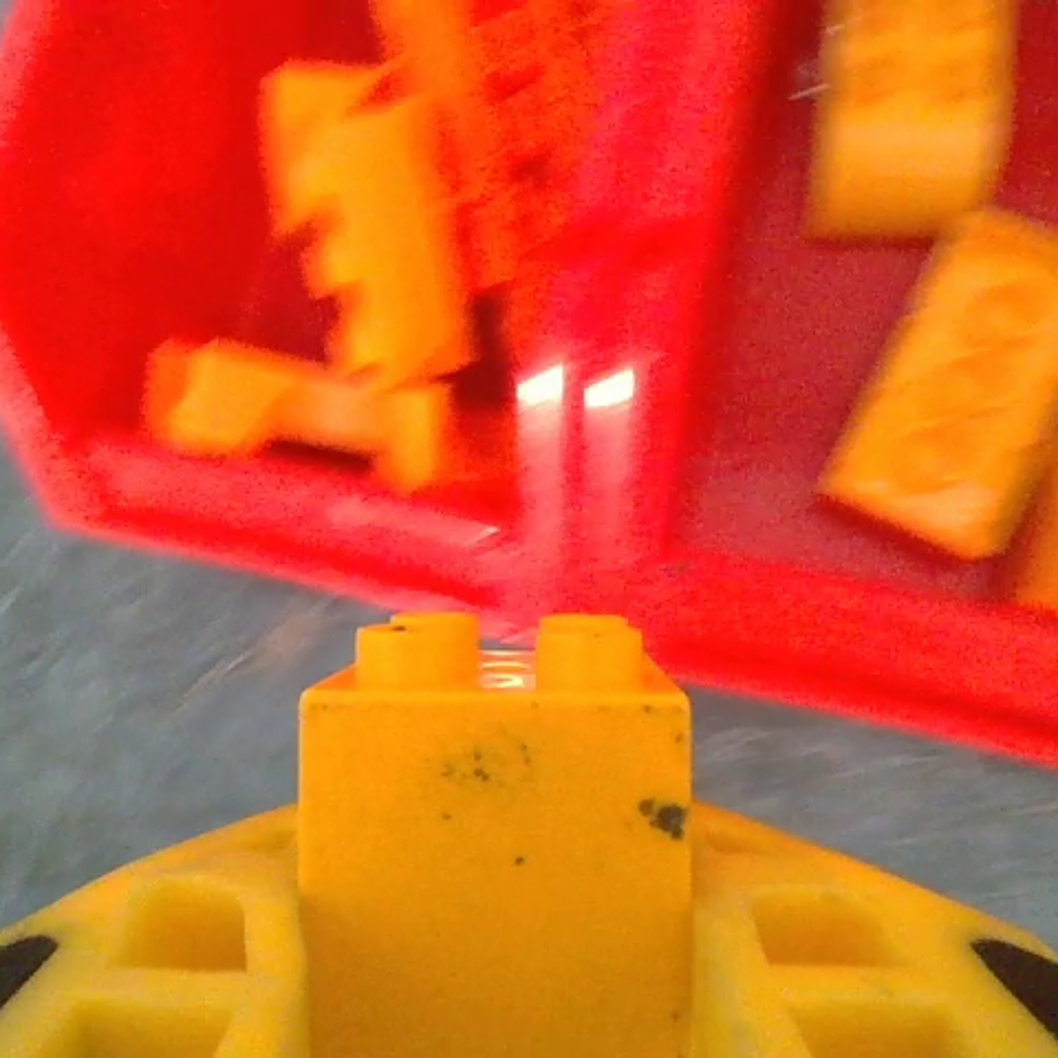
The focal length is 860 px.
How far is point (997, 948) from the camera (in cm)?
6.2
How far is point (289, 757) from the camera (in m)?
0.199
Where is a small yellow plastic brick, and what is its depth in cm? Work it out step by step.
Pixel: (1017, 303)
Endpoints: (906, 528), (1053, 230)
Size in the image = √((1053 - 906)² + (528 - 230)²) = 332 px
True size ≈ 6.7 cm
Depth = focal length × true size / size in the image = 860 × 6.7 / 332 = 17.4 cm
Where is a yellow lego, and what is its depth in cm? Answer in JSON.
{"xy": [223, 397], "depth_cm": 16.6}
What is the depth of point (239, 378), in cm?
16.6
